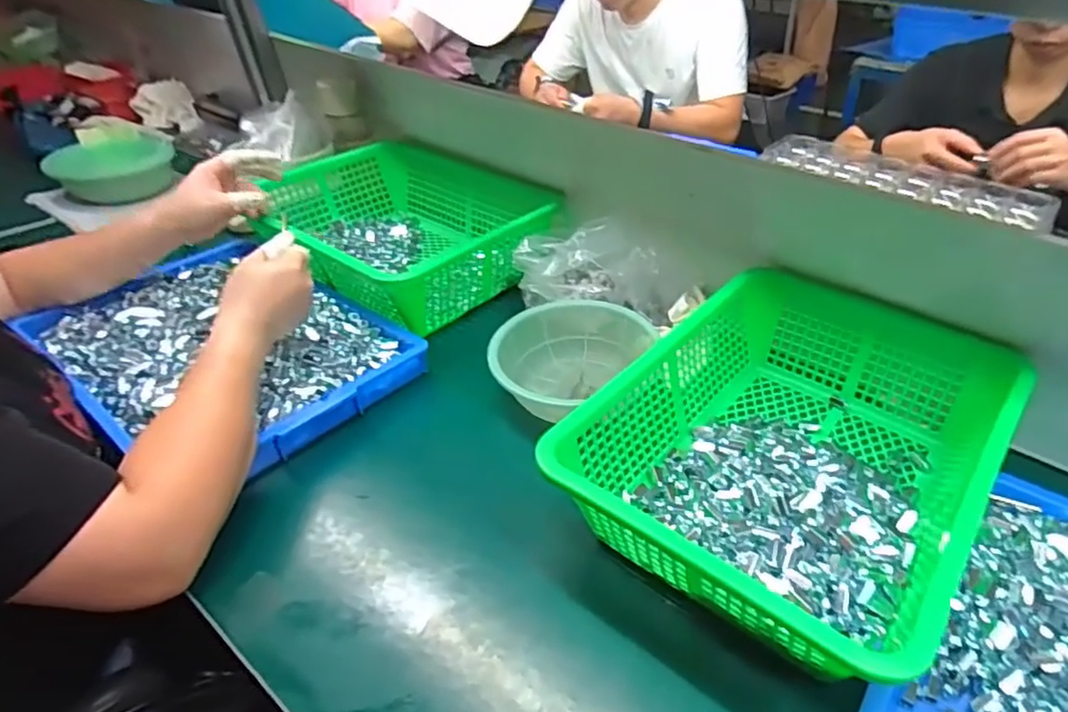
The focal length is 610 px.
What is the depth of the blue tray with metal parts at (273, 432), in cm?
71.7
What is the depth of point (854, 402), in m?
0.507
